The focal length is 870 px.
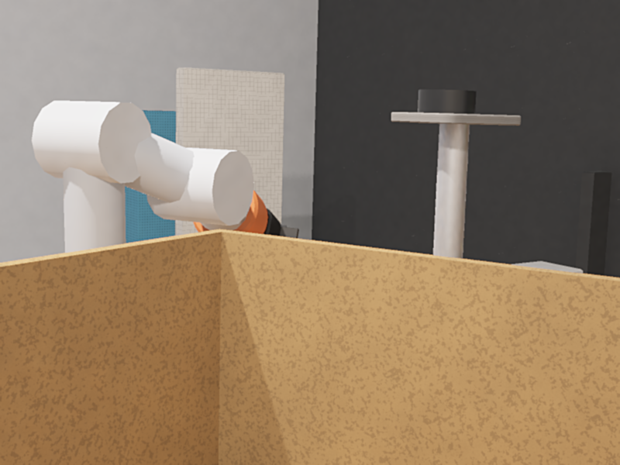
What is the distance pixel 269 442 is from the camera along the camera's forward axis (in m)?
0.647

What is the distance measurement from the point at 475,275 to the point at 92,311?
24.2 centimetres

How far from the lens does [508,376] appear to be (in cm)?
54.0

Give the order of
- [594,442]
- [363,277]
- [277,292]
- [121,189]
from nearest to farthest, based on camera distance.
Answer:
1. [594,442]
2. [363,277]
3. [277,292]
4. [121,189]

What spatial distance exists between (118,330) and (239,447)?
15.4cm

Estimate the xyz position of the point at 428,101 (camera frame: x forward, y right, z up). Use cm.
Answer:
(71.2, 9.7, 10.7)

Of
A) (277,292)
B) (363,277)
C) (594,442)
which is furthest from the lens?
(277,292)

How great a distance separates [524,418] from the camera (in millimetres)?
537

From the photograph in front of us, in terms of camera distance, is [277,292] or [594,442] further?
[277,292]

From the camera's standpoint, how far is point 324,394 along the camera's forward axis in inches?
24.26

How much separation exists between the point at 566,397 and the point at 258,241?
24.0 cm

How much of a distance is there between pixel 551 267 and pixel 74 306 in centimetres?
162.5

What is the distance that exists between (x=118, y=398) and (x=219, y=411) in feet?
0.372

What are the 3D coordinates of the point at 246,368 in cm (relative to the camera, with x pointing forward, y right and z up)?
(65.2, -4.7, -10.2)

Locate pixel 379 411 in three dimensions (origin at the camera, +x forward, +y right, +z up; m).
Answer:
(0.593, 0.047, -0.122)

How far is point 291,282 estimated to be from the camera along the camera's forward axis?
2.041 feet

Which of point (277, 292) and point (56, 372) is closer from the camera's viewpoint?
point (56, 372)

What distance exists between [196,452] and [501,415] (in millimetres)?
237

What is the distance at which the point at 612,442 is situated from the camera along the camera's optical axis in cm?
50.8

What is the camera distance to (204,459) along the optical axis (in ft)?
2.171

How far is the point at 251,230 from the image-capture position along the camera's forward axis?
0.900m

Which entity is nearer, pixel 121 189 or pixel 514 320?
pixel 514 320

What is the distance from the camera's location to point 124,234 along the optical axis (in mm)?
793
